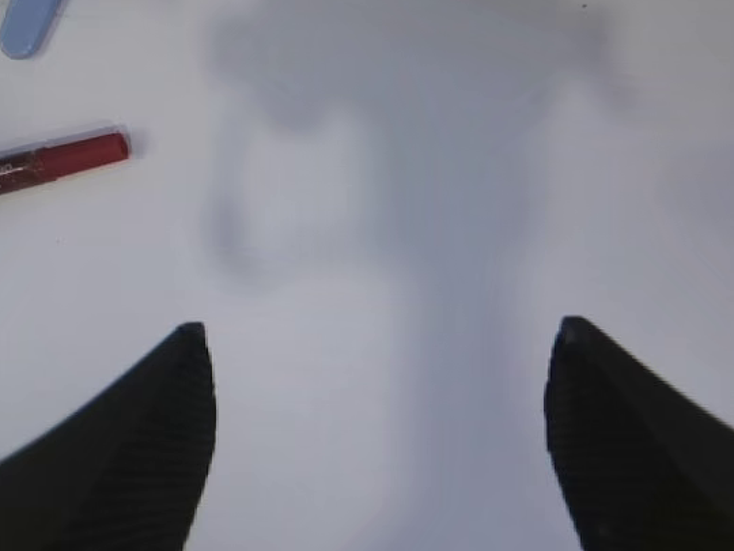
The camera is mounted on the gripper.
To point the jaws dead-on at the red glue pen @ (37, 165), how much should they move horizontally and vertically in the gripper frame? left 131 mm / down 24 mm
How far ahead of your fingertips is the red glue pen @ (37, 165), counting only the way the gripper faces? ~150 mm
